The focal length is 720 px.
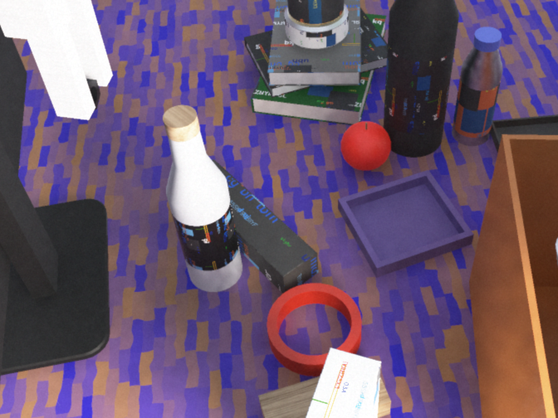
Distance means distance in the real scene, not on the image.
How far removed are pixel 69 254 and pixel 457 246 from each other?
44.0 centimetres

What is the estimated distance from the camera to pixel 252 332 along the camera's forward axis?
2.482ft

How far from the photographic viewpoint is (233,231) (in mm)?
750

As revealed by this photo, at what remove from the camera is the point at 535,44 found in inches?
40.72

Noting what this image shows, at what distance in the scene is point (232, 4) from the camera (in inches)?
45.30

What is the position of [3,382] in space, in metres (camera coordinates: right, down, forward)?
(-0.279, 0.176, 0.740)

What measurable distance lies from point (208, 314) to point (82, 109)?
375 mm

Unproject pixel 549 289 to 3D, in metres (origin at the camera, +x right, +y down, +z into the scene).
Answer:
(0.288, 0.085, 0.761)

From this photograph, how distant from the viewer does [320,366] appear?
0.703 metres

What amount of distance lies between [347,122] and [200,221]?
32.5 centimetres

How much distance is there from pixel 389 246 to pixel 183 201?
254 mm

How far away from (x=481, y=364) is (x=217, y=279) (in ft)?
0.932

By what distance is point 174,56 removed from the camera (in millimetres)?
1072

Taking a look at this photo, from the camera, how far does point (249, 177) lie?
0.902 m

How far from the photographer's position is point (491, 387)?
63.5 centimetres

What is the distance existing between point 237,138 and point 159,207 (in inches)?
5.70

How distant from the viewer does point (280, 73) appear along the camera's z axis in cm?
93.5

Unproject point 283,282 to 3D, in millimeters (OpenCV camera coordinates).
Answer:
(5, 78, 763)
